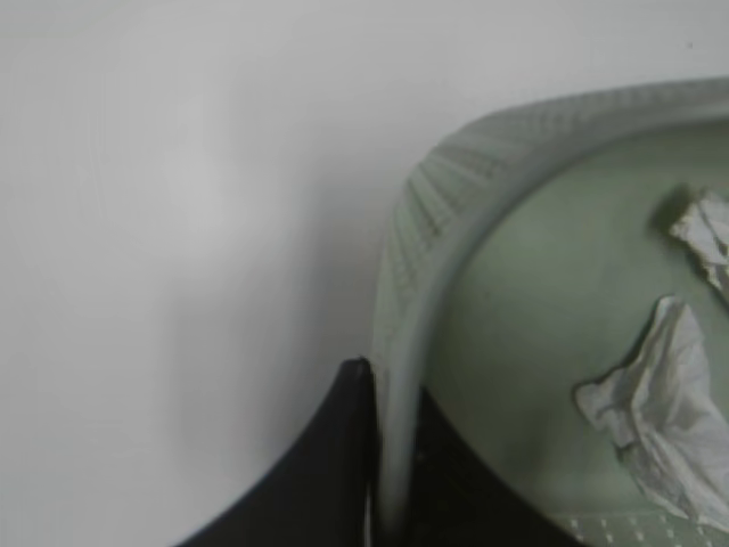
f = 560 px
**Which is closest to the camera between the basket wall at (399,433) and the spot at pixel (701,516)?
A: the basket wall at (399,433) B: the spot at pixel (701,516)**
A

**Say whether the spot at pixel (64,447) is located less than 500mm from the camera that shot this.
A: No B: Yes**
B

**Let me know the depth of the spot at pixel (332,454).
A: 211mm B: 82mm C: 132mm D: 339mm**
B

